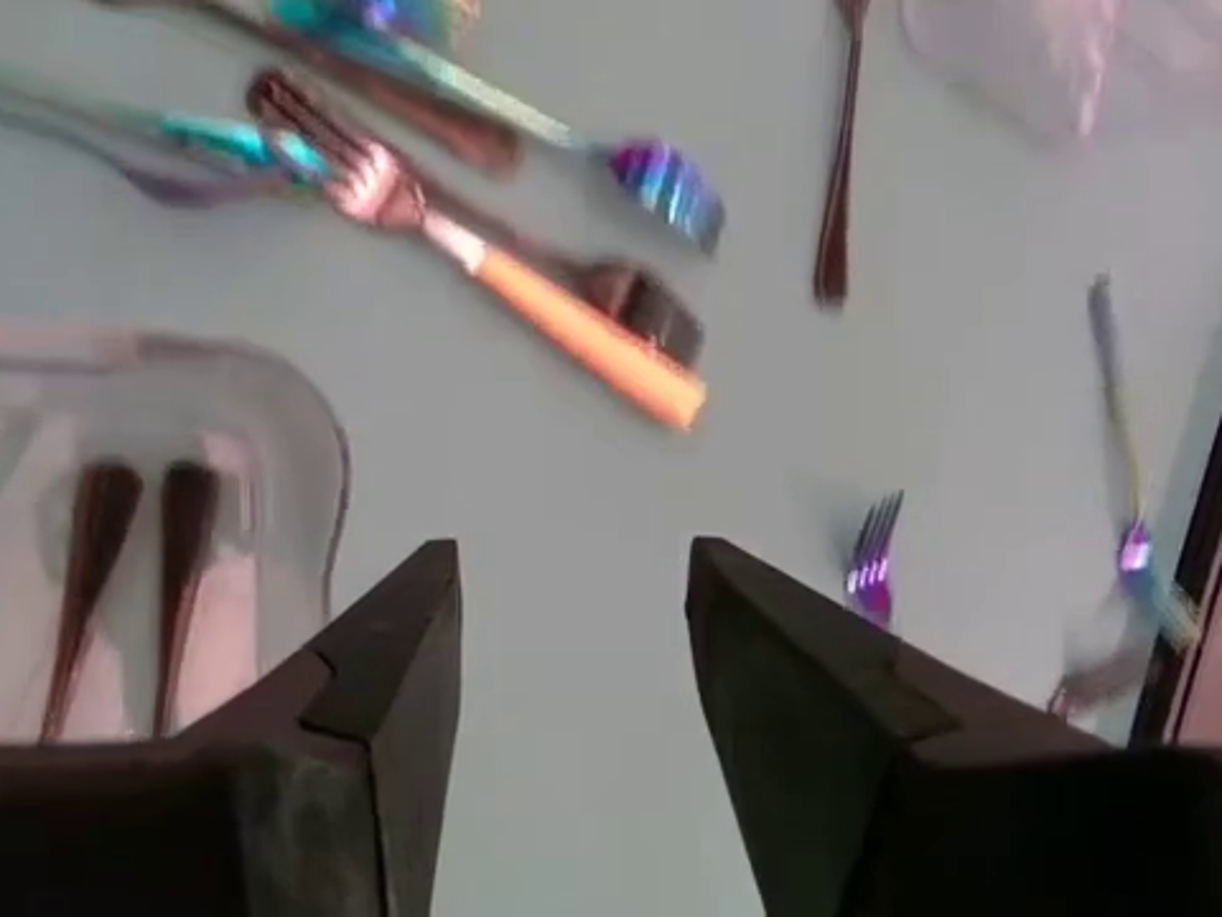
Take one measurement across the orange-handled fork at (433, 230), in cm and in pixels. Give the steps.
Actual size ≈ 21.0 cm
Endpoints: (248, 93), (692, 422)
Size in the image = √((692 - 248)² + (422 - 93)²) = 553 px
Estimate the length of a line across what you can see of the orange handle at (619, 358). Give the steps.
Actual size ≈ 10.9 cm
Endpoints: (481, 263), (697, 412)
Size in the image = √((697 - 481)² + (412 - 263)²) = 262 px
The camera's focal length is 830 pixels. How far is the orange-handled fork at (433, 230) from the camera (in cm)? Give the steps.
Distance from the camera = focal length · actual size / size in the image = 830 · 21.0 / 553 = 31.5 cm
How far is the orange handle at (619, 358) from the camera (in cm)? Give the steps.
Distance from the camera = focal length · actual size / size in the image = 830 · 10.9 / 262 = 34.5 cm
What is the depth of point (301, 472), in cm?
29.8
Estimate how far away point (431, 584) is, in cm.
9.2
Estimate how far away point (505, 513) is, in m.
0.33
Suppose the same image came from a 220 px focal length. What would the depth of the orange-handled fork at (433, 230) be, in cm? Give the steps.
Distance from the camera = focal length · actual size / size in the image = 220 · 21.0 / 553 = 8.4 cm
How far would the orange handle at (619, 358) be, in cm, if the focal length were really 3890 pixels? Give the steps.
Distance from the camera = focal length · actual size / size in the image = 3890 · 10.9 / 262 = 161.8 cm
